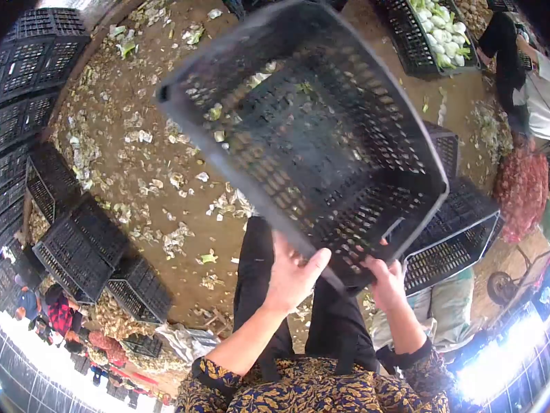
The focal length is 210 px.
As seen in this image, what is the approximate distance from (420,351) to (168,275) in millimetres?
1319

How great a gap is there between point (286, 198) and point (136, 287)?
3.695 ft

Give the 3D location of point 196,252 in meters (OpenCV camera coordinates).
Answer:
(-0.424, 0.244, 1.076)

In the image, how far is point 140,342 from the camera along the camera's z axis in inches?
65.64

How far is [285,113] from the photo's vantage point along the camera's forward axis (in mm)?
439

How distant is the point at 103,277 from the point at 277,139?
1.144 meters

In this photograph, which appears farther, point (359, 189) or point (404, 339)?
point (359, 189)

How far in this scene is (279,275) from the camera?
0.960ft

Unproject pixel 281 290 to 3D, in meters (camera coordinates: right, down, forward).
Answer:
(0.010, 0.116, 0.279)

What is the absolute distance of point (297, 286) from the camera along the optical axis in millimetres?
274

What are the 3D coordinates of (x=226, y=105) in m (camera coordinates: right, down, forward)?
(-0.104, -0.219, 0.415)

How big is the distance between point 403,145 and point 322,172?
0.198 meters

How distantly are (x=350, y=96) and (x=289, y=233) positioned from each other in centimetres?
33.3

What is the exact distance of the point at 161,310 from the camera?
1163 millimetres

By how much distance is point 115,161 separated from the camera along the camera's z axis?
0.811 m

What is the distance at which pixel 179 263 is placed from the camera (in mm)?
1116

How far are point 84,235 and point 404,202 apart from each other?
1.378 meters

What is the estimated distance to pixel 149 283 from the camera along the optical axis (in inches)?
43.51

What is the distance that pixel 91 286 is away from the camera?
2.429ft
